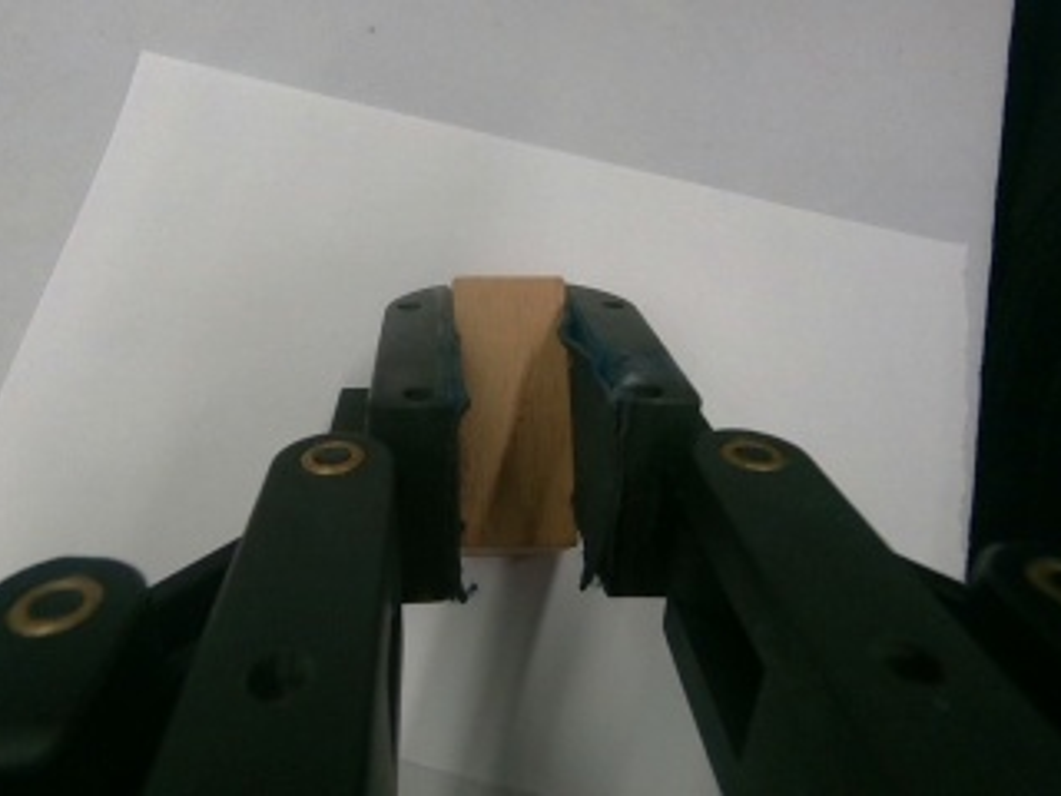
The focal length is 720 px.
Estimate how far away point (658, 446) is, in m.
0.082
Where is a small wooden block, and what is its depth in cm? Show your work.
Pixel: (515, 406)
Edge pixels: (508, 275), (520, 553)
Size in the image = √((520 - 508)² + (553 - 275)²) = 278 px
Actual size ≈ 3.9 cm
Depth = focal length · actual size / size in the image = 720 · 3.9 / 278 = 10.1 cm
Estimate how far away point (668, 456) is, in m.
0.082
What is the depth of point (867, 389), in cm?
11.7
